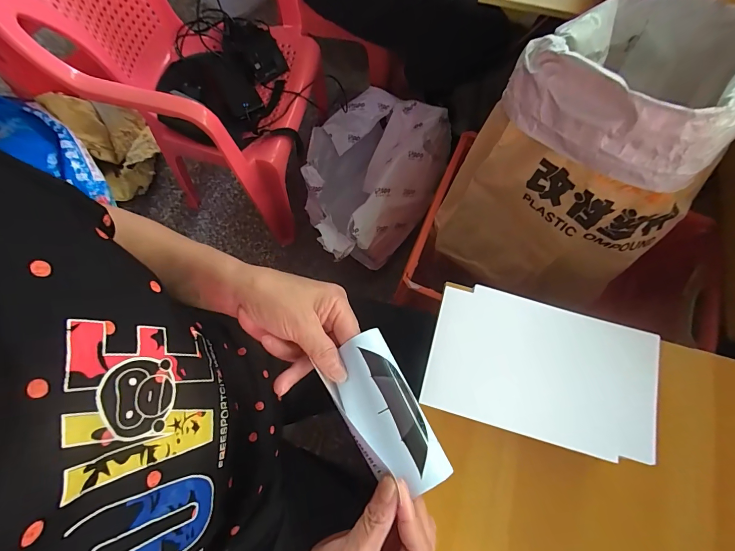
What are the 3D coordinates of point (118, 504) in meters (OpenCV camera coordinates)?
(-0.144, 0.133, 0.205)

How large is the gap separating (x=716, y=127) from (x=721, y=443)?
1.120 feet

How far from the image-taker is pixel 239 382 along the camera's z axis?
0.389 meters

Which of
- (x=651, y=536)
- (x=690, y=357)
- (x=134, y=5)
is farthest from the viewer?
(x=134, y=5)

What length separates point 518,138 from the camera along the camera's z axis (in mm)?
495

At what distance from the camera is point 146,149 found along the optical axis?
3.213ft

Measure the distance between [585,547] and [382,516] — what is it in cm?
26.4

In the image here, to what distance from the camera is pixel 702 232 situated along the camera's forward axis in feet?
2.655

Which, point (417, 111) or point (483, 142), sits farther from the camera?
point (417, 111)

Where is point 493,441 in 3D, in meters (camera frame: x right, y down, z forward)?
(0.137, 0.181, 0.385)

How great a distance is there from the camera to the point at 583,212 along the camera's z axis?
484 millimetres

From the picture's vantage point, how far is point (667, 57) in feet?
1.891

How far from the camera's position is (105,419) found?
20.4 centimetres

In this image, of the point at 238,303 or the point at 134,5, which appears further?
the point at 134,5

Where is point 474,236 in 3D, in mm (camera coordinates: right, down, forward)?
(200, -72, 661)

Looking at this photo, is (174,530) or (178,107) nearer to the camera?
(174,530)

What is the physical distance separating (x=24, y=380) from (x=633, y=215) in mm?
587

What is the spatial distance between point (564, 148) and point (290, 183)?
798mm

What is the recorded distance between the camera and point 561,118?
425 millimetres

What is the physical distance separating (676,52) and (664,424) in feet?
1.892

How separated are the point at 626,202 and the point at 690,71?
0.363m

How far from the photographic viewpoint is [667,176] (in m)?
0.389

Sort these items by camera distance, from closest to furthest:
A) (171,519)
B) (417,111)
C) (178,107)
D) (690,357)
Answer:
(171,519)
(690,357)
(178,107)
(417,111)
